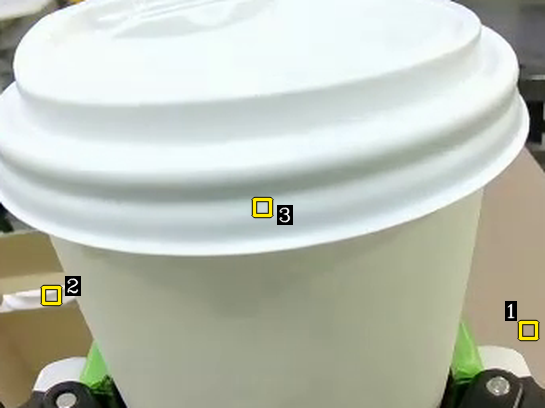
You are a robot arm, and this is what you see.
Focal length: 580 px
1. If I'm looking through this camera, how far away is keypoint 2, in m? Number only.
0.307
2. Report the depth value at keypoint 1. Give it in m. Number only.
0.458
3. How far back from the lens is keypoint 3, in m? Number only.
0.061
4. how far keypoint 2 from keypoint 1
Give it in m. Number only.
0.376
